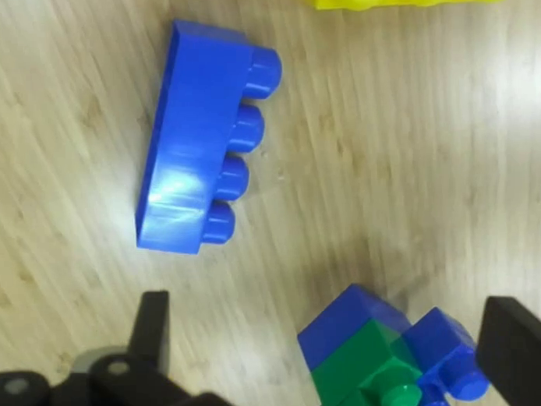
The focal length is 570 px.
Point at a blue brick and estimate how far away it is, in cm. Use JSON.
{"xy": [221, 69], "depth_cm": 29.0}
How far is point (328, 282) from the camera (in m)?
0.42
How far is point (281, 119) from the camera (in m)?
0.34
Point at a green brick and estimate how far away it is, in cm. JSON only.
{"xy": [370, 365], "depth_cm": 37.6}
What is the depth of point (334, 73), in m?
0.33
